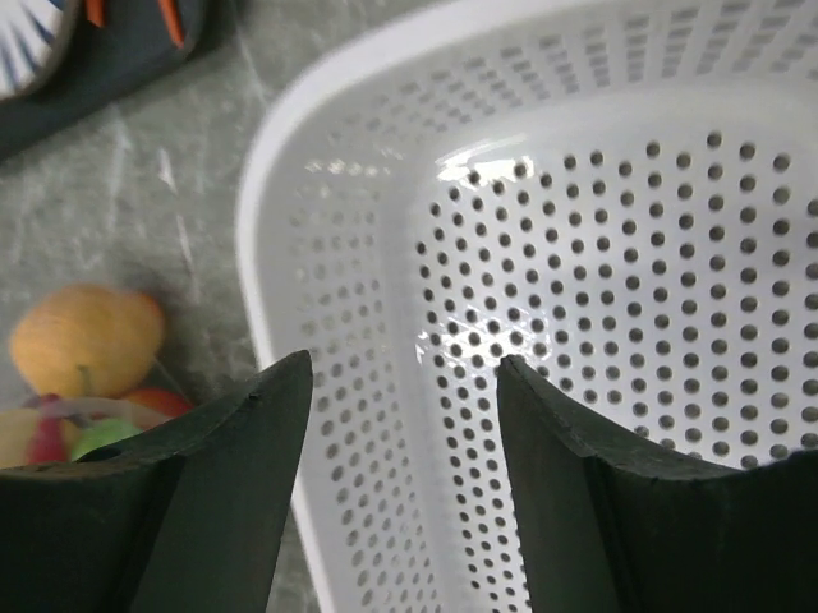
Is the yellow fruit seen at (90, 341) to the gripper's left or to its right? left
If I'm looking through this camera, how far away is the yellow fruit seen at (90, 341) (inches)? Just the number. 11
